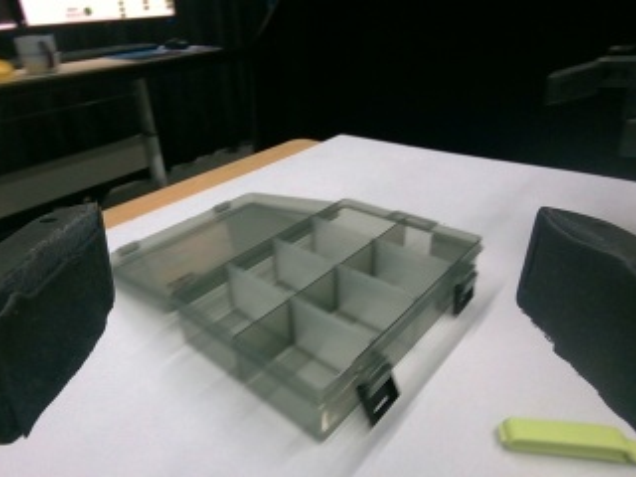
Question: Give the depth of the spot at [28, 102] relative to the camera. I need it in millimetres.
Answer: 1734 millimetres

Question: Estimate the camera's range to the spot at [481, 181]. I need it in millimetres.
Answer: 549 millimetres

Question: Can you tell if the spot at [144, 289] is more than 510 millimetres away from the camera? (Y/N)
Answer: N

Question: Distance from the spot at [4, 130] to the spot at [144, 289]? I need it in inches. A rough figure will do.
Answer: 73 inches

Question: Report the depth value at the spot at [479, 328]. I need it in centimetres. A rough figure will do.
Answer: 31 centimetres

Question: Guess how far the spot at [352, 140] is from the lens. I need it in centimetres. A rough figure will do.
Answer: 74 centimetres

